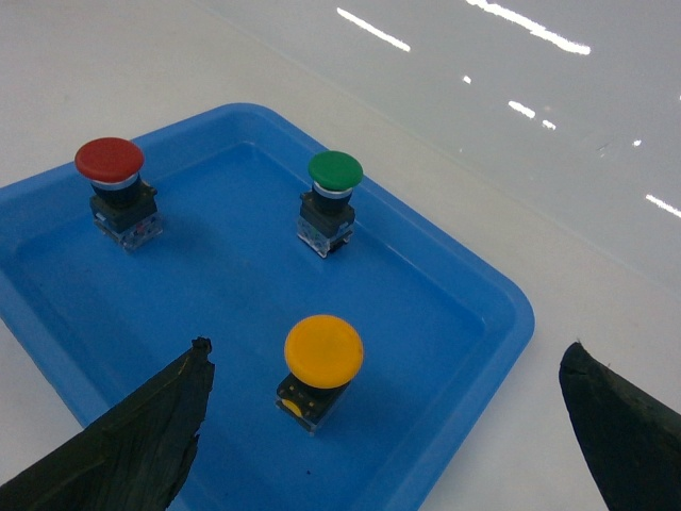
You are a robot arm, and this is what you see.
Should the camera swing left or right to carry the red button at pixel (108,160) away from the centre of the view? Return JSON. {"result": "right"}
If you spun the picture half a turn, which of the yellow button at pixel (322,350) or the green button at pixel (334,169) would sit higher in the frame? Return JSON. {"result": "the yellow button"}
